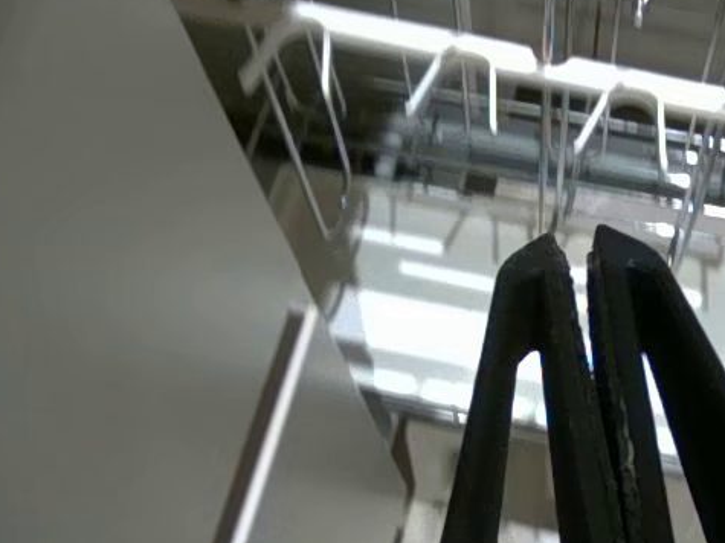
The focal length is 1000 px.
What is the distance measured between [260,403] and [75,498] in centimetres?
13.4

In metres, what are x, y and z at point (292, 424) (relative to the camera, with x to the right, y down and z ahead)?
(-0.028, 0.064, 0.416)

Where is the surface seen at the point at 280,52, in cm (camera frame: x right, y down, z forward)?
(-3.1, -8.6, 40.4)

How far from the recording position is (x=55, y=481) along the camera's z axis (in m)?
0.244

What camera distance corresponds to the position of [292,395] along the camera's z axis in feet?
1.348

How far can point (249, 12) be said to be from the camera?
40.5 cm

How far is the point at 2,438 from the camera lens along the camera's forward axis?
0.220 m

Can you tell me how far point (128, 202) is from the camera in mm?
259

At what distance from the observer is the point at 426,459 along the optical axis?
0.750m

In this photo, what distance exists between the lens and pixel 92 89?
23.5 cm

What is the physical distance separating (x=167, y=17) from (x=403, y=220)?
448 millimetres

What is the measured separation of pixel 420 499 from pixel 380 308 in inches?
7.36

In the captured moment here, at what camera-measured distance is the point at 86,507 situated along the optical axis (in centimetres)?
26.1

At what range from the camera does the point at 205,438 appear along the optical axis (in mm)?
336

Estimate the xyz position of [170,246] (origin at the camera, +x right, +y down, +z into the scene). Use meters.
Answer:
(-0.053, -0.007, 0.287)
